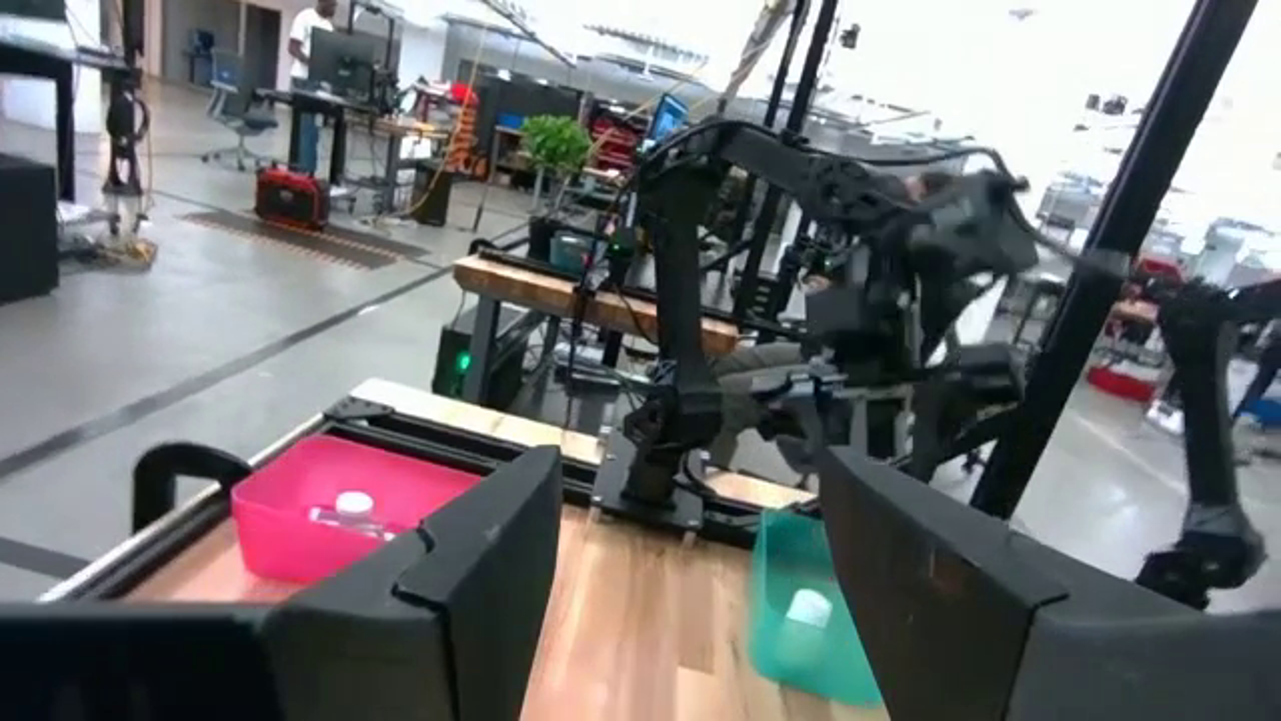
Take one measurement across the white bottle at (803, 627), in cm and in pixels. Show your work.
Actual size ≈ 6.9 cm
Opposite edges: (795, 671), (811, 589)
Size in pixels = √((811 - 795)² + (671 - 589)²) = 84 px
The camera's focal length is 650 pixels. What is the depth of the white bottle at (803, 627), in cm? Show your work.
Distance = focal length · actual size / size in pixels = 650 · 6.9 / 84 = 53.4 cm
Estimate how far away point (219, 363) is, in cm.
273.6
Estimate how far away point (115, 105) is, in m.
3.464
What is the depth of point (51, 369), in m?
2.389
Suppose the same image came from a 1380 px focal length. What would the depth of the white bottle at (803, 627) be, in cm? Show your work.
Distance = focal length · actual size / size in pixels = 1380 · 6.9 / 84 = 113.4 cm
